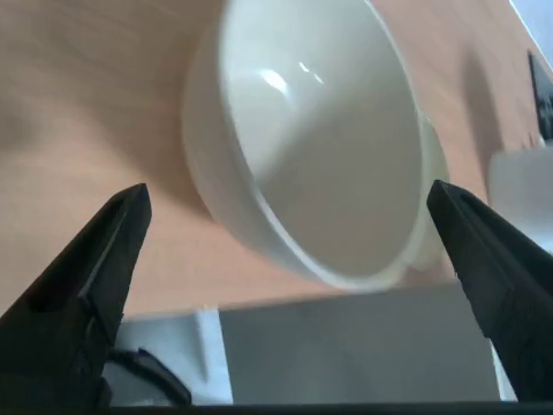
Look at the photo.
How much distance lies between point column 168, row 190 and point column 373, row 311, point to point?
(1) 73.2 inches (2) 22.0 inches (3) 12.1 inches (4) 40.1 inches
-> 2
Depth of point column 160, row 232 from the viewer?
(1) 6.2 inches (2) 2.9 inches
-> 1
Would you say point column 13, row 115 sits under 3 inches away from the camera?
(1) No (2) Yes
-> 1
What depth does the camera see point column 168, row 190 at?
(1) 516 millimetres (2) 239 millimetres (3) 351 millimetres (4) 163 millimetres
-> 4
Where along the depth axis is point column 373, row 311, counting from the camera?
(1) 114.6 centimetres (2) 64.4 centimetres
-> 2
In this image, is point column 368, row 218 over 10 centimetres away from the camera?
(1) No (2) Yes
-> 2
